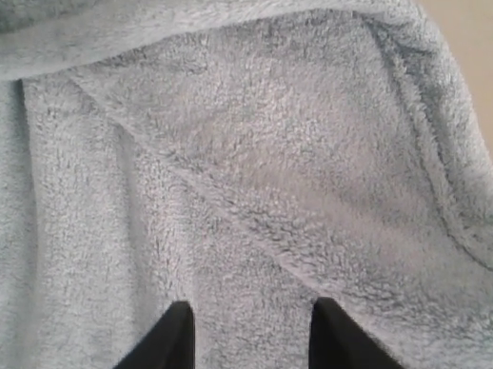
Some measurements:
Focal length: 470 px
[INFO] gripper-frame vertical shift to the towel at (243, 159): up 2.3 cm
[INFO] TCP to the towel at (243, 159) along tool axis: 8.9 cm
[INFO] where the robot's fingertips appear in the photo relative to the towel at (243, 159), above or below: below
